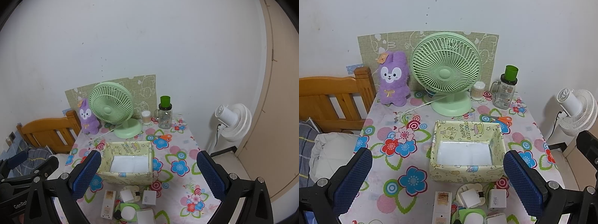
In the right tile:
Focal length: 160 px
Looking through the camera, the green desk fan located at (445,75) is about 461 millimetres away.
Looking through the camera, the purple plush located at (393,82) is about 614 millimetres away.
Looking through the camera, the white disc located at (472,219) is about 305 millimetres away.
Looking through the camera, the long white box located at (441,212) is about 330 millimetres away.
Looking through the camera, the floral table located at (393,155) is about 485 millimetres away.
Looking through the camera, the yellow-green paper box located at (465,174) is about 369 millimetres away.
